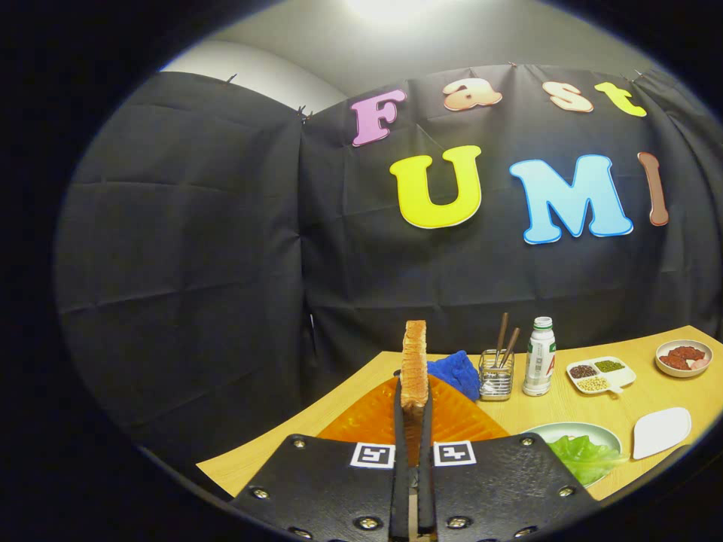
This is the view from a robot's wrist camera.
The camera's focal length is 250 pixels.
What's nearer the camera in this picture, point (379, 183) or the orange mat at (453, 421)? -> Pretty sure it's the orange mat at (453, 421).
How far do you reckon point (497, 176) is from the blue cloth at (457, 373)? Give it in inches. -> About 25.1 in.
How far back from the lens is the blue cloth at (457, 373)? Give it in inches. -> Approximately 18.0 in.
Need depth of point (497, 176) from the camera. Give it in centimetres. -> It's about 60.8 cm away.
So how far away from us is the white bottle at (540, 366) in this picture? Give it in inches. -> The white bottle at (540, 366) sits about 14.0 in away.
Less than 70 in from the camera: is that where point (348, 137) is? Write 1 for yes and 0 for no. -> 1
